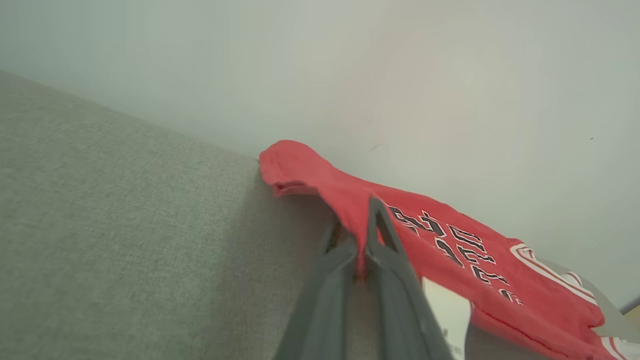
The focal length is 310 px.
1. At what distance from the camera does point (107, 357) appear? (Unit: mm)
111mm
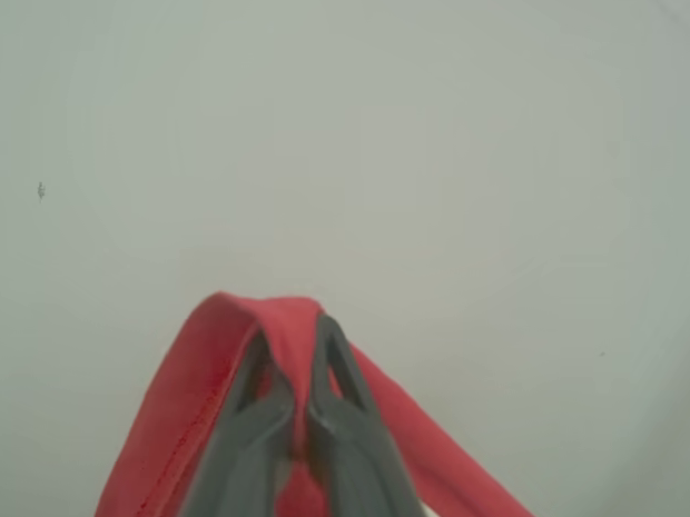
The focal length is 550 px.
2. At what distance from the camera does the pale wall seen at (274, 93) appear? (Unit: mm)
347mm
